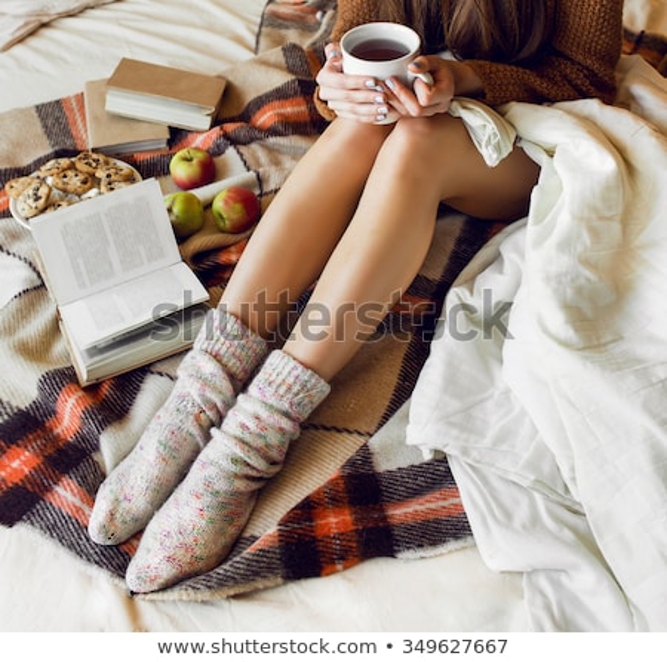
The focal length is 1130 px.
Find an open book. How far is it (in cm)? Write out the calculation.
Location: (119, 280)
Opposite edges: (95, 197), (143, 363)
Apparent span = √((143 - 95)² + (363 - 197)²) = 173 px
Actual span ≈ 24.5 cm
Distance = focal length · actual span / apparent span = 1130 · 24.5 / 173 = 160.0 cm
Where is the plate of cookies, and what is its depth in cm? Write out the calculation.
Location: (67, 184)
Opposite edges: (9, 200), (134, 168)
Apparent span = √((134 - 9)² + (200 - 168)²) = 129 px
Actual span ≈ 20.1 cm
Distance = focal length · actual span / apparent span = 1130 · 20.1 / 129 = 176.1 cm
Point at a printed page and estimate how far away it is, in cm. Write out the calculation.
Location: (131, 305)
Opposite edges: (67, 331), (197, 280)
Apparent span = √((197 - 67)² + (331 - 280)²) = 140 px
Actual span ≈ 19.6 cm
Distance = focal length · actual span / apparent span = 1130 · 19.6 / 140 = 158.2 cm
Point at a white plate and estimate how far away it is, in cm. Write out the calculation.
Location: (67, 194)
Opposite edges: (12, 215), (135, 169)
Apparent span = √((135 - 12)² + (215 - 169)²) = 131 px
Actual span ≈ 20.3 cm
Distance = focal length · actual span / apparent span = 1130 · 20.3 / 131 = 175.1 cm
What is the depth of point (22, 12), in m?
2.062
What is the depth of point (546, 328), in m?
1.420
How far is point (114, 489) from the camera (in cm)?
143.8
